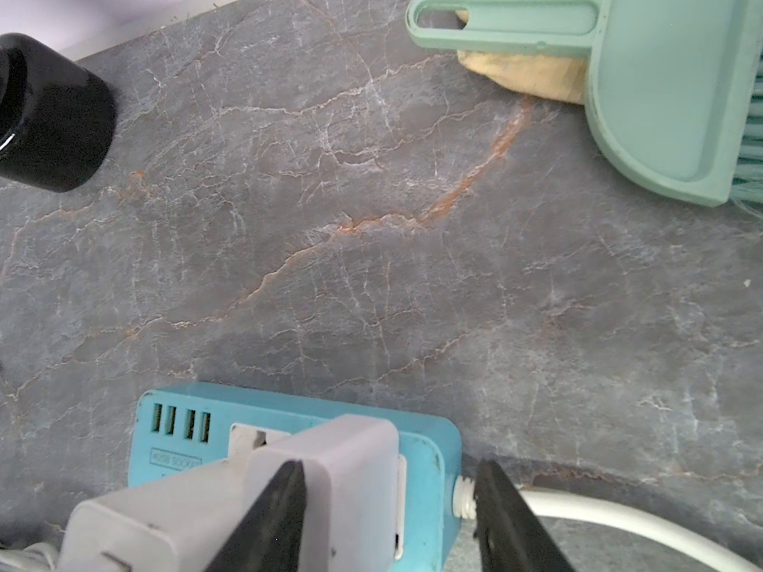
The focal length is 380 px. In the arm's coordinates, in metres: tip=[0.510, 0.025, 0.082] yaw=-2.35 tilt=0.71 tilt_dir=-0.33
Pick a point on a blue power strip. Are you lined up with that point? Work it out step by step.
Blue power strip: pixel (288, 406)
Spot straight below the gripper: (426, 448)
Gap right in the picture ≈ -0.066 m
Gap up in the picture ≈ 0.008 m
Picture right, in the arm's axes = (cos(yaw), sin(yaw)) = (cos(-2.35), sin(-2.35)) = (-0.703, -0.711)
Picture up, in the arm's axes = (-sin(yaw), cos(yaw)) = (0.711, -0.703)
Move = gap right * picture right + gap up * picture up = -0.066 * (-0.703, -0.711) + 0.008 * (0.711, -0.703) = (0.052, 0.041) m
Goal = tip + move = (0.510, 0.025) + (0.052, 0.041) = (0.562, 0.066) m
Distance to move = sqrt(0.052^2 + 0.041^2) = 0.066 m
Lined up (within 0.02 m)? 0.066 >= 0.02, so no
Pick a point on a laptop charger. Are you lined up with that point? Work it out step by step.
Laptop charger: pixel (346, 456)
Spot straight below the gripper: (426, 448)
Gap right in the picture ≈ -0.008 m
Gap up in the picture ≈ 0.007 m, ignoring height (the point only appears below the landing spot because of the viewpoint)
Picture right, in the arm's axes = (cos(yaw), sin(yaw)) = (cos(-2.35), sin(-2.35)) = (-0.703, -0.711)
Picture up, in the arm's axes = (-sin(yaw), cos(yaw)) = (0.711, -0.703)
Move = gap right * picture right + gap up * picture up = -0.008 * (-0.703, -0.711) + 0.007 * (0.711, -0.703) = (0.011, 0.001) m
Goal = tip + move = (0.510, 0.025) + (0.011, 0.001) = (0.521, 0.026) m
Distance to move = sqrt(0.011^2 + 0.001^2) = 0.011 m
Lined up (within 0.02 m)? 0.011 < 0.02, so yes
